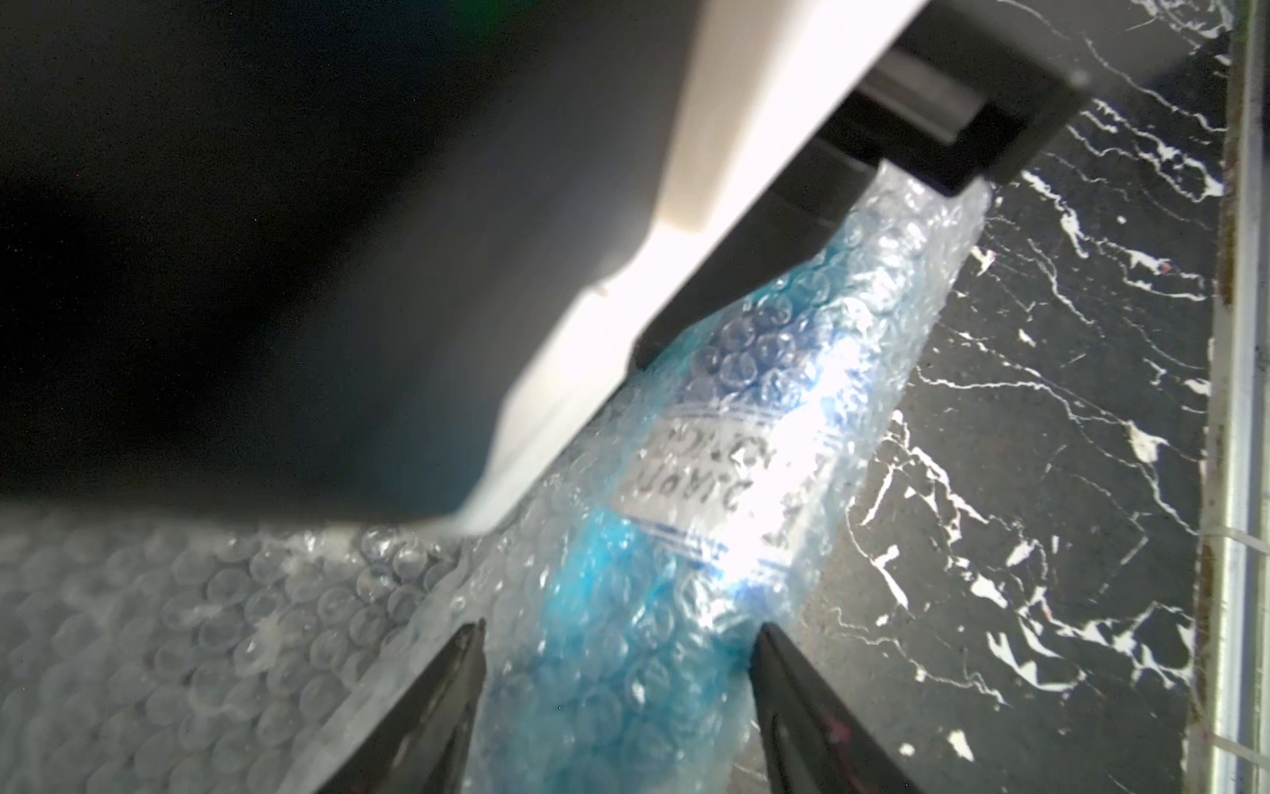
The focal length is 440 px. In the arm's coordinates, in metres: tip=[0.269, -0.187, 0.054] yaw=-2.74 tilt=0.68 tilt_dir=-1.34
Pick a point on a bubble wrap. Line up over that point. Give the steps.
Bubble wrap: pixel (663, 544)
Spot straight below the gripper: (619, 639)
Offset right in the image: about 0.006 m
Offset up in the image: about 0.020 m
Image right, in the arm's axes = (cos(yaw), sin(yaw)) = (cos(-2.74), sin(-2.74)) = (-0.920, -0.391)
Image up, in the arm's axes = (-sin(yaw), cos(yaw)) = (0.391, -0.920)
Move = offset right * image right + offset up * image up = 0.006 * (-0.920, -0.391) + 0.020 * (0.391, -0.920) = (0.002, -0.021) m
New position = tip + move = (0.269, -0.187) + (0.002, -0.021) = (0.271, -0.208) m
Distance to move = sqrt(0.002^2 + (-0.021)^2) = 0.021 m
Already lined up (within 0.02 m)? 0.021 >= 0.02, so no
